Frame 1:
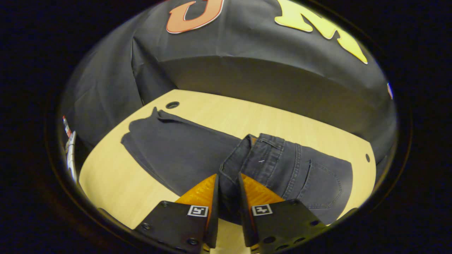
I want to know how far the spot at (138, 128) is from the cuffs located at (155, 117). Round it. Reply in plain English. Looks like 7 centimetres.
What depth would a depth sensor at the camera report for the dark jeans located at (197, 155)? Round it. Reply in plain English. Depth: 22 centimetres.
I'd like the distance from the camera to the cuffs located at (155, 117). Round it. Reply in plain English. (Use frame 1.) I'd estimate 31 centimetres.
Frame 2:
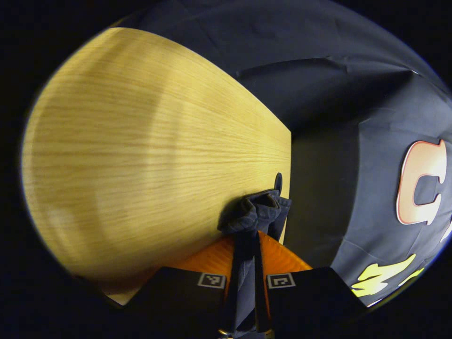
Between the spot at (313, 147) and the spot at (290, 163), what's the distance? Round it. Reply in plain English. Around 9 centimetres, point to point.
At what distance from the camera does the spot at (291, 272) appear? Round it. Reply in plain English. Depth: 6 centimetres.
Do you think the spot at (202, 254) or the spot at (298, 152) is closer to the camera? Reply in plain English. The spot at (202, 254) sits closer.
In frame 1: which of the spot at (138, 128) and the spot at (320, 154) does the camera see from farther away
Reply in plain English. The spot at (138, 128) is the more distant one.
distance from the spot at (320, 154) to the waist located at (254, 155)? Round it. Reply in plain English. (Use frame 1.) Somewhere around 18 centimetres.
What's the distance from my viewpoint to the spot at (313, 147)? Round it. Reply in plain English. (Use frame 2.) The camera is 39 centimetres from the spot at (313, 147).
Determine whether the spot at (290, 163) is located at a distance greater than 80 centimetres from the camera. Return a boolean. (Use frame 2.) false
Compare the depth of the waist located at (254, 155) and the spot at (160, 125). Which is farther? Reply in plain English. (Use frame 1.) The spot at (160, 125) is the more distant one.
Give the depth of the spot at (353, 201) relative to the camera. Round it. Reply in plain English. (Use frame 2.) 30 centimetres or so.
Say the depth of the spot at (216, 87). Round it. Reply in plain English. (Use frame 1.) 42 centimetres.
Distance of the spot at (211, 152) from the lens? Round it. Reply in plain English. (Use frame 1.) 23 centimetres.
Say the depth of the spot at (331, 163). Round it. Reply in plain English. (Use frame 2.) That's 35 centimetres.
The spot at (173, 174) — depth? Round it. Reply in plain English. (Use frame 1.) Close to 18 centimetres.
